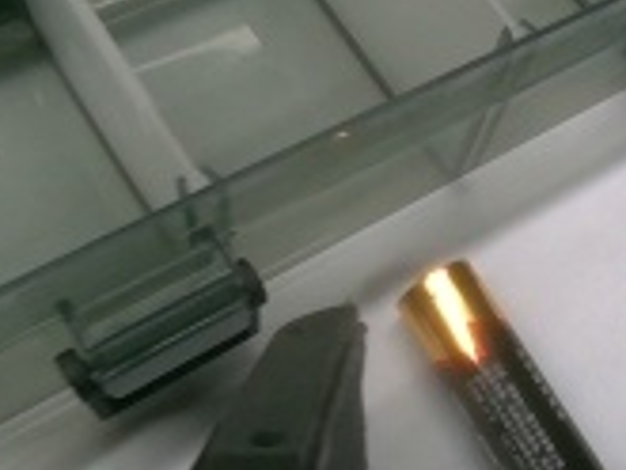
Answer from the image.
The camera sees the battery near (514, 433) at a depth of 12 centimetres.
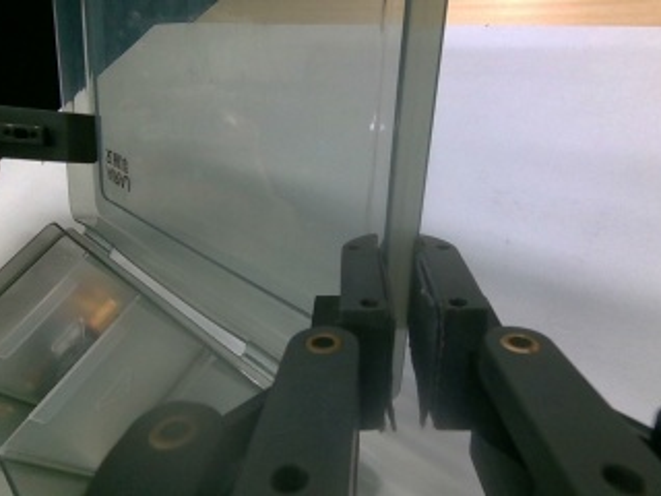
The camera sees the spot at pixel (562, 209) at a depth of 16 centimetres.
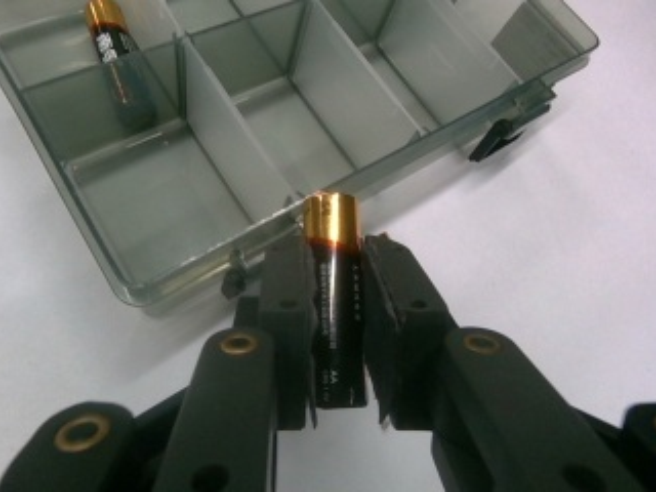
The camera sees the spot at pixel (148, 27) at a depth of 15 centimetres.
